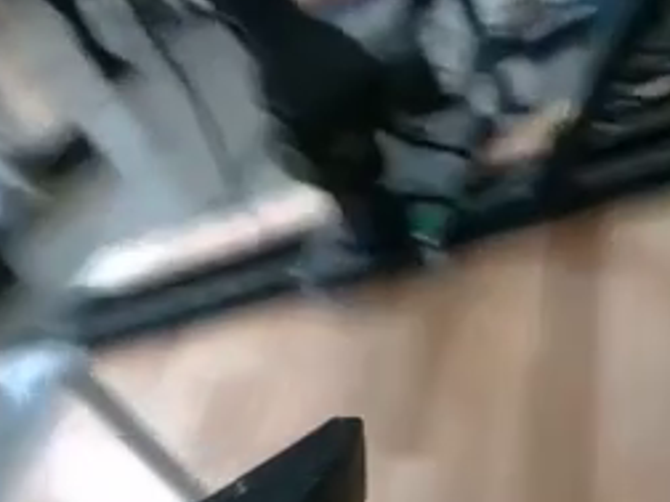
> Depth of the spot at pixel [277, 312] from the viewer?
approximately 0.71 m
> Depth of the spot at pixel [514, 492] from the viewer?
approximately 0.42 m
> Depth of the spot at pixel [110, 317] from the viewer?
approximately 0.84 m
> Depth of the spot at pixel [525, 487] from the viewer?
approximately 0.42 m
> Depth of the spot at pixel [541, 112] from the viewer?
approximately 0.73 m
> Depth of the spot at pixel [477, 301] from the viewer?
approximately 0.57 m
